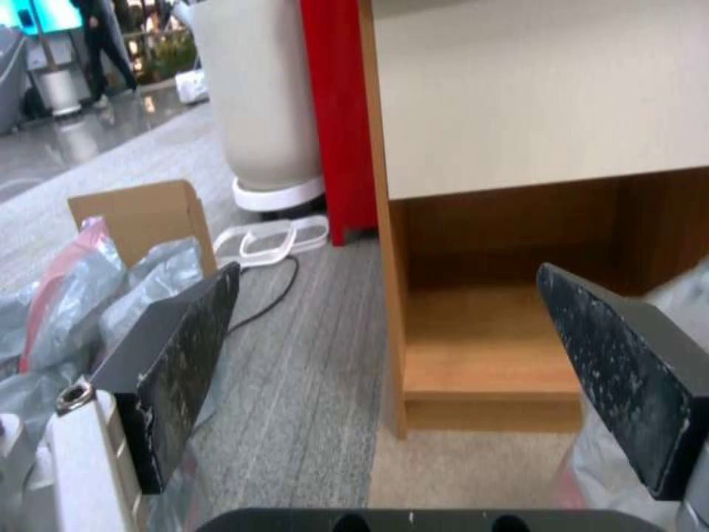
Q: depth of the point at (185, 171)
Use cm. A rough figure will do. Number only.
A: 181
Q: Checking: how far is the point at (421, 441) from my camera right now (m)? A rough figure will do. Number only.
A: 0.50
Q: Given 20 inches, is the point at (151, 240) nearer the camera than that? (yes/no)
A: No.
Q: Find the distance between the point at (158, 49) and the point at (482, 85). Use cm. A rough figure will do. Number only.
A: 599
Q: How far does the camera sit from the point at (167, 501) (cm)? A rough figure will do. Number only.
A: 43
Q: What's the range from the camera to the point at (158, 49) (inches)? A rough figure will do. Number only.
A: 200
